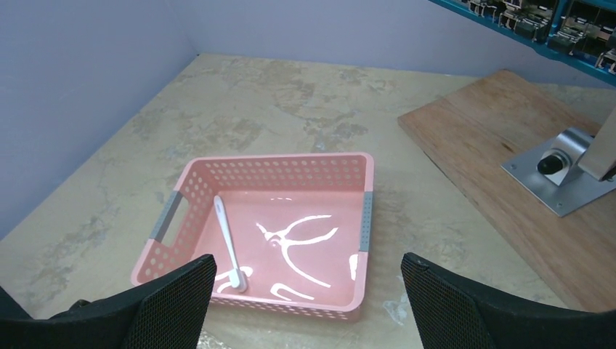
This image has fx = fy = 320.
Tell me the distance between the camera and pixel (178, 151).
Answer:
~26.2 inches
Tell me the distance between the camera and pixel (580, 42).
Answer:
~6.7 inches
Tell me the distance between the camera and pixel (276, 237).
Answer:
~18.8 inches
Tell me the distance between the camera and pixel (334, 330).
Answer:
~15.0 inches
Tell me the distance between the camera and pixel (403, 107).
Answer:
~22.9 inches
